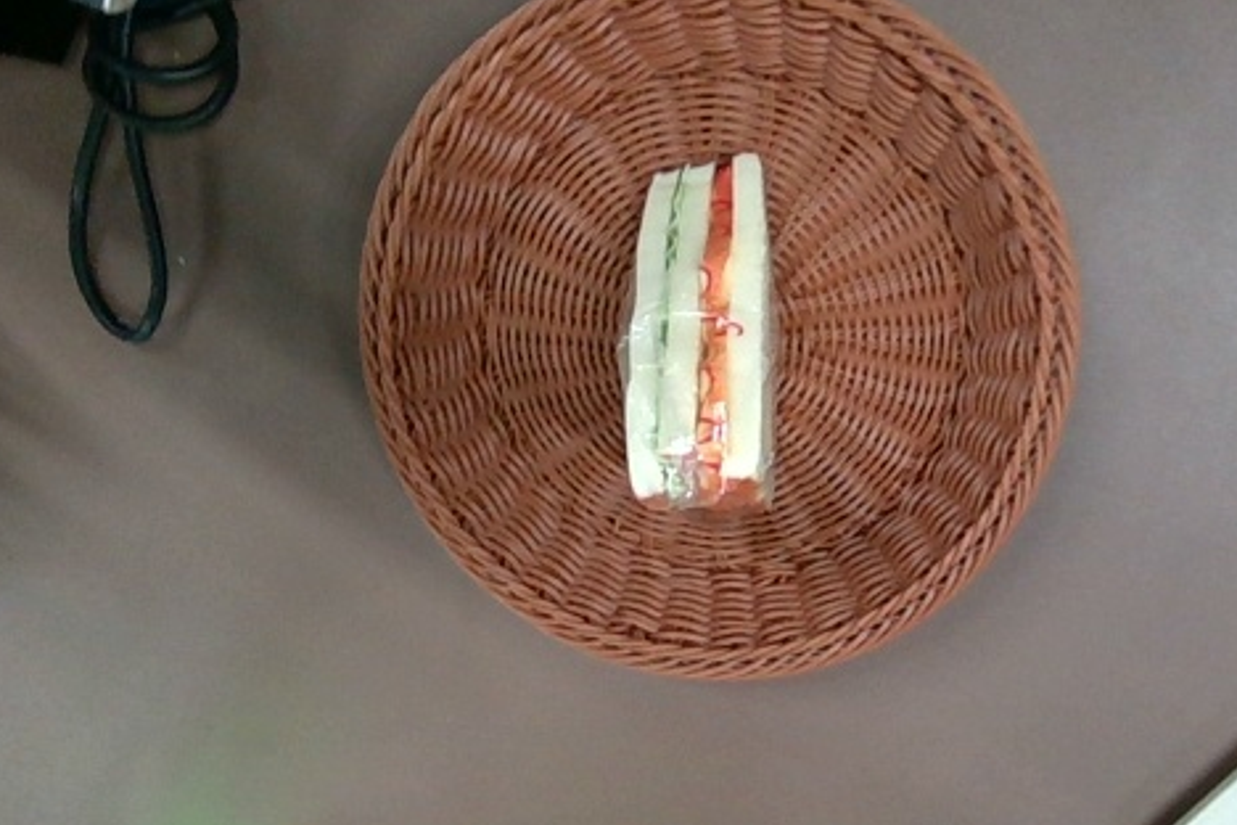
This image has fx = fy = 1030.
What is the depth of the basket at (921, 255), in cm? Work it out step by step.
Real span ~ 29.0 cm
Opposite edges: (363, 315), (1077, 315)
Apparent span = 1077 - 363 = 714 px
Distance from the camera = focal length * real span / apparent span = 1030 * 29.0 / 714 = 41.8 cm
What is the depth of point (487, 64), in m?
0.392
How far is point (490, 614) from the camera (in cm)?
52.2
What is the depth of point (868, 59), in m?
0.394
